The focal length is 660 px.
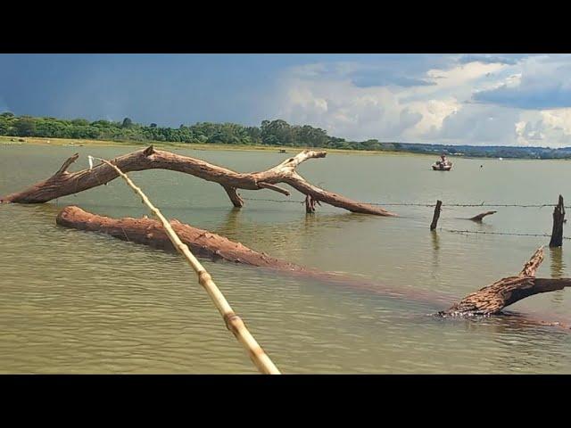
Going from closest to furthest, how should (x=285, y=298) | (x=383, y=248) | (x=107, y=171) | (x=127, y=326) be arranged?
(x=127, y=326) < (x=285, y=298) < (x=383, y=248) < (x=107, y=171)

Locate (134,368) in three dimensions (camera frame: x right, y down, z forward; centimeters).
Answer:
(-130, 134, 567)

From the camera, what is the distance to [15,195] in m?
18.9

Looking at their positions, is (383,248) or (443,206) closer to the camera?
(383,248)

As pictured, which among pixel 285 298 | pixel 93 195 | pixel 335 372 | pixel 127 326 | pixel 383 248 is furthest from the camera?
pixel 93 195

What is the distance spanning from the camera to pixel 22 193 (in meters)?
18.9

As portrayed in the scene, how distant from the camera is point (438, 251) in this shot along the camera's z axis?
14.2m

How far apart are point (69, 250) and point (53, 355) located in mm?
5840

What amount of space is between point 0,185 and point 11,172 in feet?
25.8

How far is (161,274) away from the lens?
9789 mm

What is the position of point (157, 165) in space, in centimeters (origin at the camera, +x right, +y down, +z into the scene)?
(-369, -140, 1894)

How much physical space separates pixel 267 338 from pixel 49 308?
8.55ft

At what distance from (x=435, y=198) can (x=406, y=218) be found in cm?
1077

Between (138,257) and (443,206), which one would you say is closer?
(138,257)

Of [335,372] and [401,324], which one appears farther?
[401,324]

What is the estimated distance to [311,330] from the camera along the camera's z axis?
23.5ft

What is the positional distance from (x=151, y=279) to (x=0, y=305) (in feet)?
7.49

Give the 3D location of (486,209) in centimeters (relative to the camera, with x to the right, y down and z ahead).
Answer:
(813, -20, 2658)

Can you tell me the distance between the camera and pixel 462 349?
22.1 feet

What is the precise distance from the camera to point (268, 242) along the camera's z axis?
14414mm

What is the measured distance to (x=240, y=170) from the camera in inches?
1783

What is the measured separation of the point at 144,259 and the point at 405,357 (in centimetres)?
580

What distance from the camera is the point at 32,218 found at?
15.9 meters
